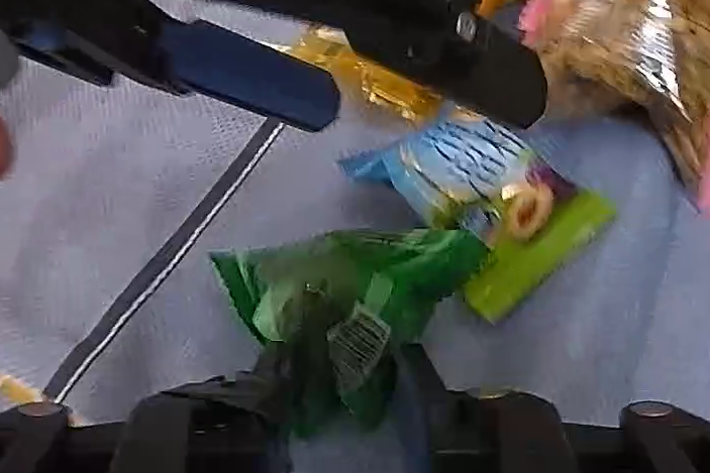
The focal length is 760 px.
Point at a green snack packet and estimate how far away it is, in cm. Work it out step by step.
Pixel: (473, 172)
Edge pixels: (422, 129), (554, 269)
Apparent size = √((554 - 422)² + (269 - 129)²) = 192 px
Physical size ≈ 5.0 cm
Distance = focal length · physical size / apparent size = 760 · 5.0 / 192 = 19.8 cm
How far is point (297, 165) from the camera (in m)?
0.230
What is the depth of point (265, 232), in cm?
21.2
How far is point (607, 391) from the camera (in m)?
0.160
